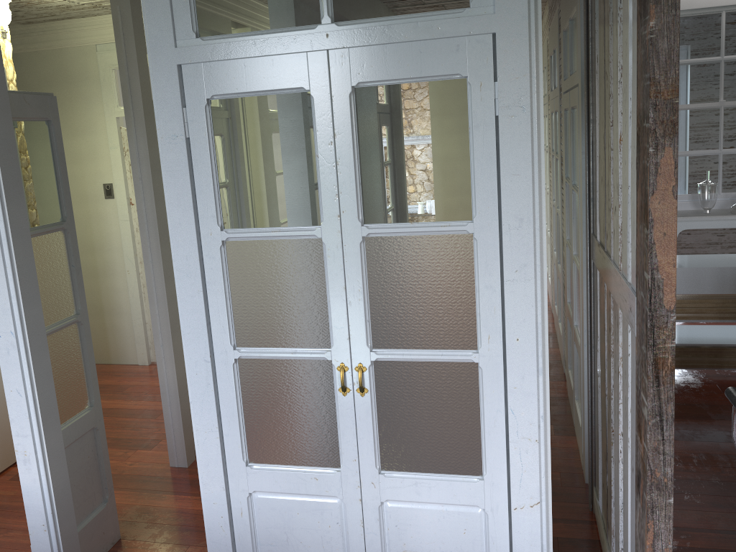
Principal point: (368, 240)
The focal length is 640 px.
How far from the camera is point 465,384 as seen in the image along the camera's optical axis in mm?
2123

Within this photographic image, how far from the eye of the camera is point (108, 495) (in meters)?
3.10

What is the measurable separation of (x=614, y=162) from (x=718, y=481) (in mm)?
2120

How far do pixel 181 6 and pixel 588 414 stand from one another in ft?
8.29

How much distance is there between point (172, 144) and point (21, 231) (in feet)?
2.63

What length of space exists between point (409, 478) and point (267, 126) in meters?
1.30

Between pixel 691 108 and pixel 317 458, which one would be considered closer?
pixel 317 458

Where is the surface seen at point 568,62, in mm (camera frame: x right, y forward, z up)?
(1211, 3836, 1075)

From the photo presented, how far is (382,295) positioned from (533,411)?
617mm

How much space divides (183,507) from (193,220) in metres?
1.97

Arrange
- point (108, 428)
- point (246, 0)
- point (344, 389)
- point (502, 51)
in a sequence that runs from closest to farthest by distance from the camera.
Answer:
point (502, 51) < point (246, 0) < point (344, 389) < point (108, 428)

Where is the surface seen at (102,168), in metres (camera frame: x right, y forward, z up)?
(-2.27, 5.45, 0.62)

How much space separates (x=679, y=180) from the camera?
4.60 meters

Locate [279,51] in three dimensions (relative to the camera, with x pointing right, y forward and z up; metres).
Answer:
(-0.28, 2.03, 0.60)

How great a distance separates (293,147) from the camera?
2.11 metres

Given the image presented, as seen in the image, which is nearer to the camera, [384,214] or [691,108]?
[384,214]

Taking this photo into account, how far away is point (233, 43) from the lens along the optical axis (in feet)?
6.77

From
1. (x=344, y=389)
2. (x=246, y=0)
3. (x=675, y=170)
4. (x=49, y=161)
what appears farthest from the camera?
(x=49, y=161)

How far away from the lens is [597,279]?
2.80 meters

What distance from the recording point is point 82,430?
293 cm

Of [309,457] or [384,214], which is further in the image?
[309,457]

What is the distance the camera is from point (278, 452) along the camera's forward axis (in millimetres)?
2329

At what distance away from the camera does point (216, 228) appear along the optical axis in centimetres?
221
